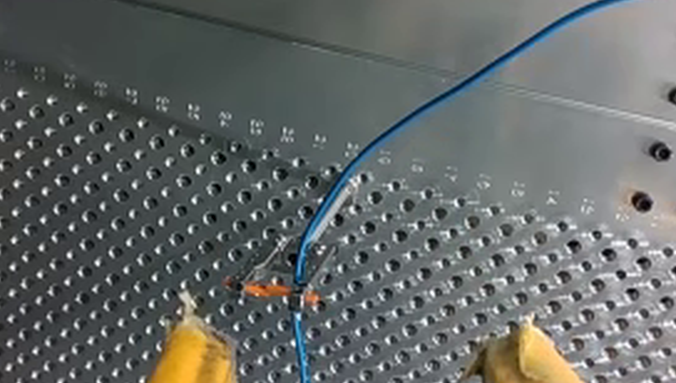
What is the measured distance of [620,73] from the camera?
0.406 metres

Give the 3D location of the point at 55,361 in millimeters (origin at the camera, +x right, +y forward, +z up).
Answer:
(-200, 529, -121)

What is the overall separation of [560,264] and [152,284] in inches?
10.31

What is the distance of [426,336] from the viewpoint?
1.539ft

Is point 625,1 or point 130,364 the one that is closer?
point 625,1

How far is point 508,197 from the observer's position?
1.431ft

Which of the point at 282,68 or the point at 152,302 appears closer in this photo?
the point at 282,68

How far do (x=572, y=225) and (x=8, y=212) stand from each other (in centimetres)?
36.2

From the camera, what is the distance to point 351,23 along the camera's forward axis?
0.427 meters

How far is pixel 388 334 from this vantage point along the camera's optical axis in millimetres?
474

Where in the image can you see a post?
(274, 287)

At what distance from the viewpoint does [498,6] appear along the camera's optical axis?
409 mm

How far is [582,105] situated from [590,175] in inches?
1.57

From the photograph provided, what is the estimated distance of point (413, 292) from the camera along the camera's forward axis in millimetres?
463

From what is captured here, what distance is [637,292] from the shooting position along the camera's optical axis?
439 mm

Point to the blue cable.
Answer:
(465, 78)

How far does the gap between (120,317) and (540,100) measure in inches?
12.10

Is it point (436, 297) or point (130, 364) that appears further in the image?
point (130, 364)

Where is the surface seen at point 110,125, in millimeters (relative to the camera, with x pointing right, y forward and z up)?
(-141, 472, 41)
